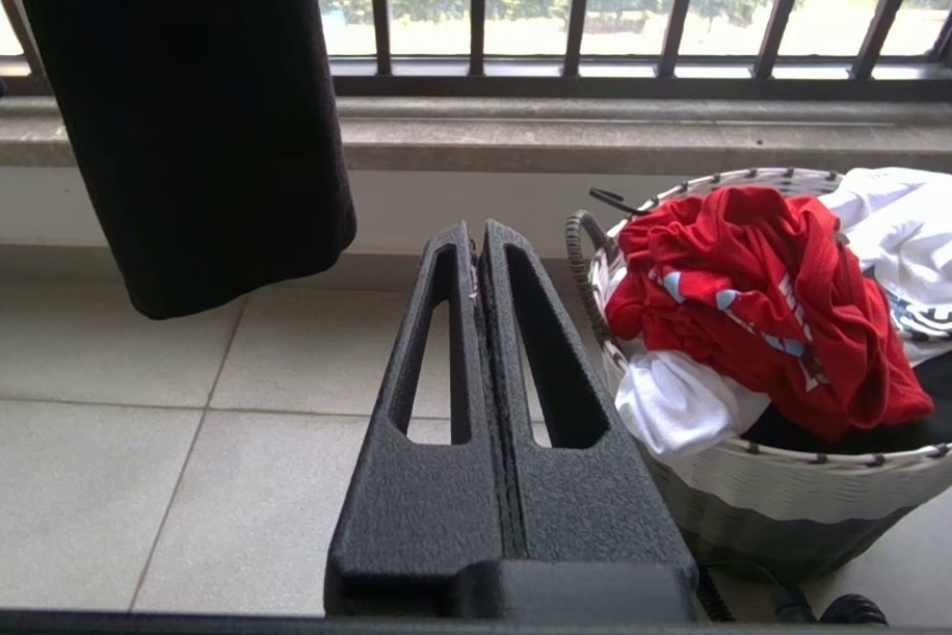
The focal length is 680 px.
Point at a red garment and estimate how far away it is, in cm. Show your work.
Position in the image: (744, 291)
Endpoints: (744, 386), (831, 212)
Size in pixels = sqrt((831 - 744)**2 + (386 - 212)**2) = 195 px
Real size ~ 14.1 cm
Depth = focal length * real size / size in pixels = 680 * 14.1 / 195 = 49.2 cm
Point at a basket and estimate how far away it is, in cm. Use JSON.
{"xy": [782, 509], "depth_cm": 53.5}
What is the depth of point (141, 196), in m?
0.314
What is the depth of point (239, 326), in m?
1.018
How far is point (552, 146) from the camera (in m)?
0.873
